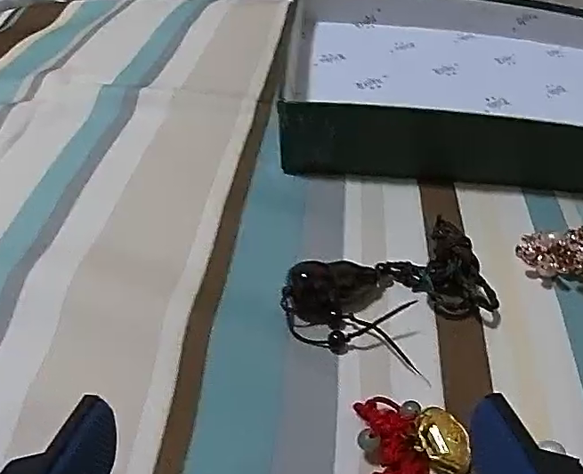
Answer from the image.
### Less than 50 cm between the lens and the empty green box seen at (473,142)? Answer yes or no.
yes

### From where this photo was taken, how far away is the point at (291,301)?
about 17.7 cm

### Which is nearer to us in this shot, the point at (332,148) or the point at (16,413)?
the point at (16,413)

### How far away does the point at (236,351) sit from the point where this was shot?
about 16.9 cm

### The empty green box seen at (473,142) from the point at (332,148), distance?
about 6.1 cm

### Is it the point at (192,78) or the point at (238,393) that's closer to the camera?
the point at (238,393)

### How far is the point at (319,256) from where the picture was taken?
about 20.3 cm

